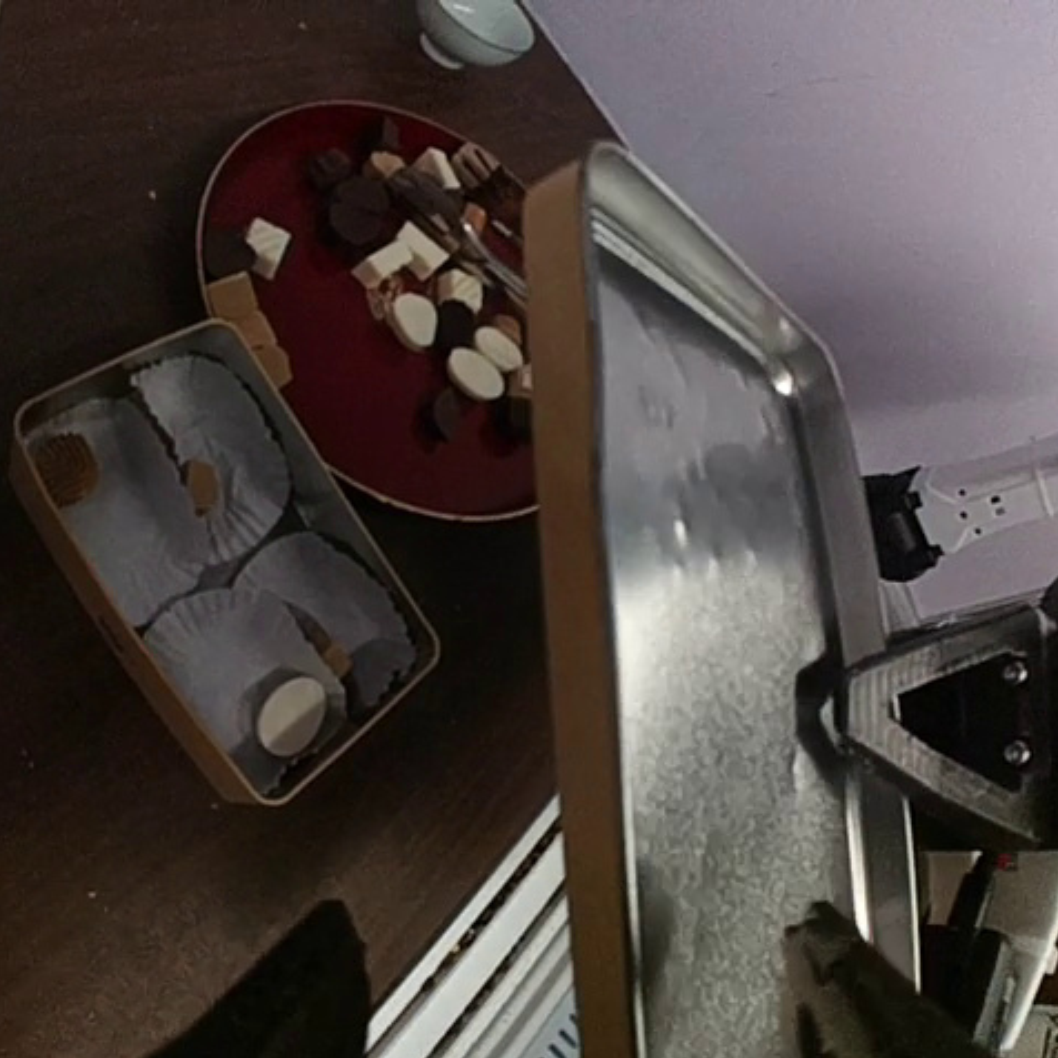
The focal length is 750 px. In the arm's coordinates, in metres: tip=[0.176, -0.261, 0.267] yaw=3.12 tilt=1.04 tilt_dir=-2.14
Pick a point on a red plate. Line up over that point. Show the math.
Red plate: pixel (358, 394)
Going straight down, the gripper lands at: (170, 855)
Offset right in the image: about 0.061 m
Offset up in the image: about 0.251 m
Image right, in the arm's axes = (cos(yaw), sin(yaw)) = (cos(3.12), sin(3.12)) = (-1.000, 0.022)
Image up, in the arm's axes = (-sin(yaw), cos(yaw)) = (-0.022, -1.000)
Move = offset right * image right + offset up * image up = 0.061 * (-1.000, 0.022) + 0.251 * (-0.022, -1.000) = (-0.067, -0.250) m
Goal = tip + move = (0.176, -0.261) + (-0.067, -0.250) = (0.109, -0.511) m
Distance to move = sqrt((-0.067)^2 + (-0.250)^2) = 0.259 m
Already lined up (within 0.02 m)? 0.259 >= 0.02, so no
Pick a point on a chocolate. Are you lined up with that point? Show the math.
Chocolate: pixel (230, 256)
Going straight down, the gripper lands at: (170, 855)
Offset right in the image: about -0.036 m (as if seen from straight overhead; perspective puts the point's pixel right of the landing spot)
Offset up in the image: about 0.288 m
Image right, in the arm's axes = (cos(yaw), sin(yaw)) = (cos(3.12), sin(3.12)) = (-1.000, 0.022)
Image up, in the arm's axes = (-sin(yaw), cos(yaw)) = (-0.022, -1.000)
Move = offset right * image right + offset up * image up = -0.036 * (-1.000, 0.022) + 0.288 * (-0.022, -1.000) = (0.030, -0.289) m
Goal = tip + move = (0.176, -0.261) + (0.030, -0.289) = (0.206, -0.550) m
Distance to move = sqrt(0.030^2 + (-0.289)^2) = 0.291 m
Lined up (within 0.02 m)? 0.291 >= 0.02, so no
